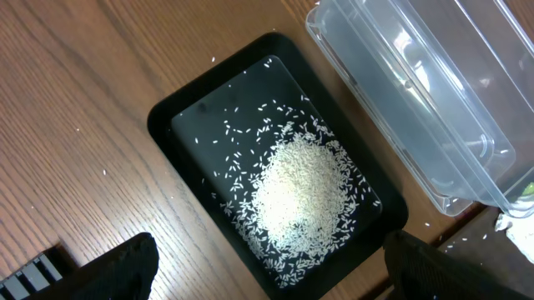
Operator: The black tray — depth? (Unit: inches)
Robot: 12.6
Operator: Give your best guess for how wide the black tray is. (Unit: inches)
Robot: 7.8
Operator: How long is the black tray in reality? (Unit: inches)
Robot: 11.3
